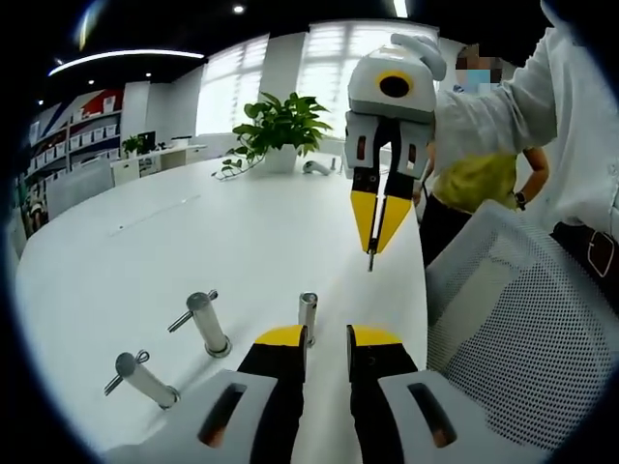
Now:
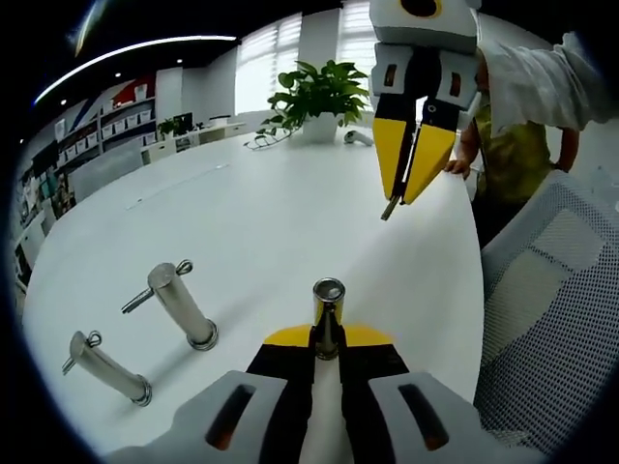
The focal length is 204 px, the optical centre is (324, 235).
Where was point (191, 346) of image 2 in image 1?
[211, 355]
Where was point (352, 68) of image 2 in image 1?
[313, 101]
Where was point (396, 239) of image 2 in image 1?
[352, 263]
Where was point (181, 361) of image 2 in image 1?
[203, 368]
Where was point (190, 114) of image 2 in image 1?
[153, 133]
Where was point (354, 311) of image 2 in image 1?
[326, 318]
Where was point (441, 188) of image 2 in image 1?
hidden
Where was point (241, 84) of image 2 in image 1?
[204, 104]
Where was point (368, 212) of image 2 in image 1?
[328, 242]
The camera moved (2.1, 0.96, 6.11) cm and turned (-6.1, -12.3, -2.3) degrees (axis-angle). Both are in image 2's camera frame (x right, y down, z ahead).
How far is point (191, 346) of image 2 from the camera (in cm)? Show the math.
In image 1: (211, 355)
Lens distortion: too large to triangulate
Estimated depth: about 10.5 cm
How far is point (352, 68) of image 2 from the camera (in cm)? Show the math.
In image 1: (313, 101)
Lens distortion: too large to triangulate
Estimated depth: about 55.3 cm
